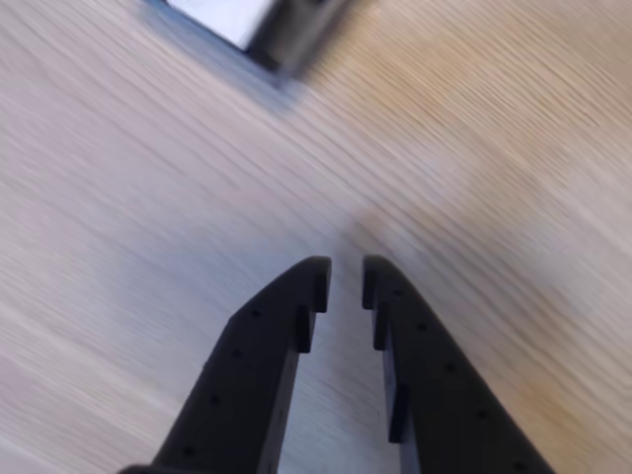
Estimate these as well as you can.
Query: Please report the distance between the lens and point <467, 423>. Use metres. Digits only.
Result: 0.069
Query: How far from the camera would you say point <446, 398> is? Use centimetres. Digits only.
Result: 7.5
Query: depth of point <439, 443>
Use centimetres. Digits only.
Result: 6.6
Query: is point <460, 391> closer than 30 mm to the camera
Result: no
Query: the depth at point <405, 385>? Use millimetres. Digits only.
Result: 80
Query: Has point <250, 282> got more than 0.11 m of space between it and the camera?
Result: yes
